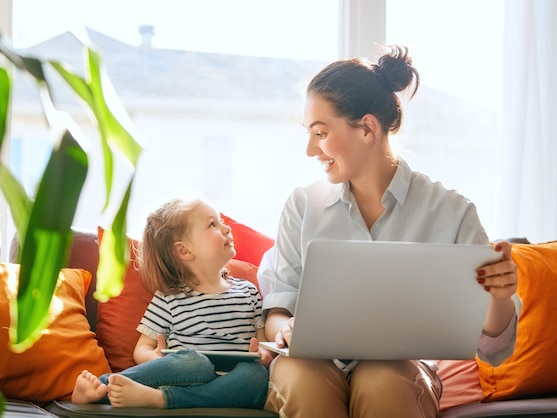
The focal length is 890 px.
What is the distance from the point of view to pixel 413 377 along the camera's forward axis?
1.89 meters

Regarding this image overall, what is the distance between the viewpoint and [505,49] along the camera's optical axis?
3363 millimetres

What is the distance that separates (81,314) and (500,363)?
1.04m

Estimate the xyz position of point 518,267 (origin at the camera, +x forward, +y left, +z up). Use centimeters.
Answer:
(242, -65, -16)

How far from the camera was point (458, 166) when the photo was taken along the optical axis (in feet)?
11.2

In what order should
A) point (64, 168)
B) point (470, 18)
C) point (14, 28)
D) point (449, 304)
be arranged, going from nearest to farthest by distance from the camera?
point (64, 168) < point (449, 304) < point (14, 28) < point (470, 18)

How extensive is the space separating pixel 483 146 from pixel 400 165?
1325 mm

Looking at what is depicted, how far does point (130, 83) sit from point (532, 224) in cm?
156

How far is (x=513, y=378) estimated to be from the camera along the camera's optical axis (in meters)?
2.30

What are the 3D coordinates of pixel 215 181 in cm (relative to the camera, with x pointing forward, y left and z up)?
(312, 22, 10)

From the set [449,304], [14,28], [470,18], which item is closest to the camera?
[449,304]

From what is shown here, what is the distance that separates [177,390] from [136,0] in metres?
1.52

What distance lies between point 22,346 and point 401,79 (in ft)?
5.51

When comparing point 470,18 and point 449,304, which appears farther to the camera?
point 470,18

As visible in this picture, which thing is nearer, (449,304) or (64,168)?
(64,168)

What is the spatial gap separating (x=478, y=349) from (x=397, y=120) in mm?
602

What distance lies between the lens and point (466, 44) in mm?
3437

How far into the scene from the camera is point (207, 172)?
3108 millimetres

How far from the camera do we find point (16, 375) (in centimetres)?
208

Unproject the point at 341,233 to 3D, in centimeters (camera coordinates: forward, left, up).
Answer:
(219, -15, -6)

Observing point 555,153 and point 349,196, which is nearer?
point 349,196

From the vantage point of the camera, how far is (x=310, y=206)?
2.23 meters

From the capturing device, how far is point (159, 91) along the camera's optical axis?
3072 mm
